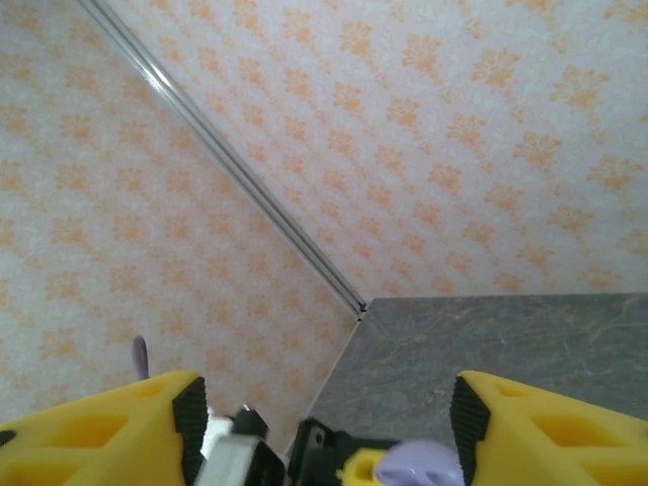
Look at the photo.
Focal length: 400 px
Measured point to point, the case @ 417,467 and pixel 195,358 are 69.7 centimetres apart.
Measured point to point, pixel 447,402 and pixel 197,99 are 75.0 centimetres apart.
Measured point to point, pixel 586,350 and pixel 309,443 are 51.5 centimetres apart.
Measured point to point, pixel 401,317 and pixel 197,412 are 84.2 centimetres apart.
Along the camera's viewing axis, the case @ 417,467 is 18.1 centimetres out.
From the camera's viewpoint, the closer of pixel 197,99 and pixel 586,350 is pixel 586,350.
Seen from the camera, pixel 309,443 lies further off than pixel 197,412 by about 15.3 centimetres.
